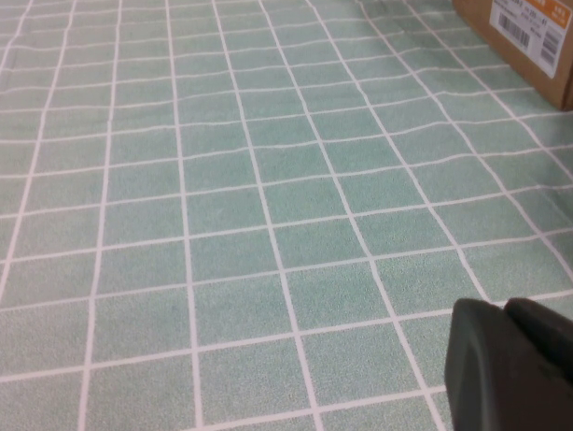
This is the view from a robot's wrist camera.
Q1. Taking depth into account, what's the distance between pixel <432, 201> and pixel <178, 370>?
A1. 177 mm.

Q2. In terms of distance to the camera, which is greater: pixel <549, 378> or pixel <130, 169>?
A2. Pixel <130, 169>.

Q3. So how far is pixel <549, 378> from pixel <512, 46>?
A3. 436 mm.

Q4. Estimate depth: pixel <413, 91>.
A4. 439 mm.

Q5. I want to know how far pixel <130, 169> is from pixel <500, 143>.
A5. 246 mm.

Q6. What depth would a depth sensor at the camera report for pixel <178, 370>?
A6. 249 mm.

Q7. So how far away from us is pixel <500, 143> in this picture?
A7. 381 mm.

Q8. Is the distance from the camera to pixel <512, 46> smaller than the distance from the camera to pixel <432, 201>? Answer yes or no.
A8. No.

